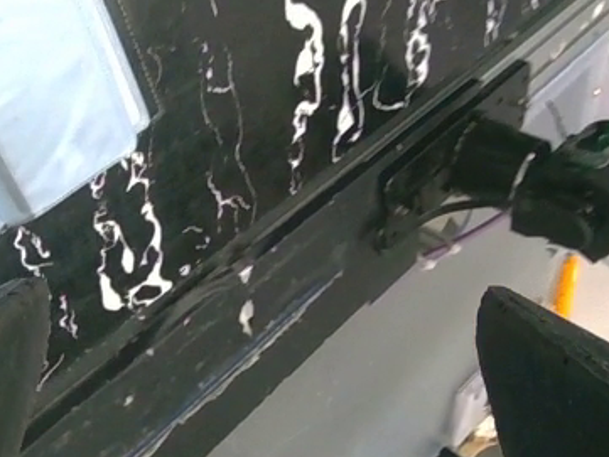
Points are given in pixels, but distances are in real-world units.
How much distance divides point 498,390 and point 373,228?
39.1cm

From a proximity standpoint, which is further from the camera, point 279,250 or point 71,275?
point 279,250

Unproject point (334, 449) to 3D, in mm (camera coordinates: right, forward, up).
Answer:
(26, 641, -192)

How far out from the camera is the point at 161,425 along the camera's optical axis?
0.428 m

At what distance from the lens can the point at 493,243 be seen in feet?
2.389

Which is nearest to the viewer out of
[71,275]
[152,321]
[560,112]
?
[71,275]

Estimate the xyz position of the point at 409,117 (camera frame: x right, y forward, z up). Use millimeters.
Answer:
(71, 499, 76)

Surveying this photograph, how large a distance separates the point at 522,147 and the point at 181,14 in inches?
11.86

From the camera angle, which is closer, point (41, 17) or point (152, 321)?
point (41, 17)

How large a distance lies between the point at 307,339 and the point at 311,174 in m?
0.137

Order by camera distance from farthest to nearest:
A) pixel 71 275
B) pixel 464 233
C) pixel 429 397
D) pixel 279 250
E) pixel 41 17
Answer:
1. pixel 429 397
2. pixel 464 233
3. pixel 279 250
4. pixel 71 275
5. pixel 41 17

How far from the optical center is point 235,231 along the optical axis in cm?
40.4

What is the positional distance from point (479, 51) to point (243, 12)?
25.7cm

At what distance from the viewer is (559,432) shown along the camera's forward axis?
0.360ft

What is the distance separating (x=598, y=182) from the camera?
1.534 feet

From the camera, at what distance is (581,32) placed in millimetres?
678

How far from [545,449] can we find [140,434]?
34.0 cm

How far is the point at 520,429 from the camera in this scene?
0.413 feet

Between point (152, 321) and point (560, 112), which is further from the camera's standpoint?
point (560, 112)

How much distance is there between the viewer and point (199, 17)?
1.047 ft

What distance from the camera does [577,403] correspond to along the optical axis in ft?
0.339

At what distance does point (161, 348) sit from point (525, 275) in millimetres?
577

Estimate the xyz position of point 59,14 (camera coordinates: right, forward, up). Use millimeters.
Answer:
(-86, 251, 76)
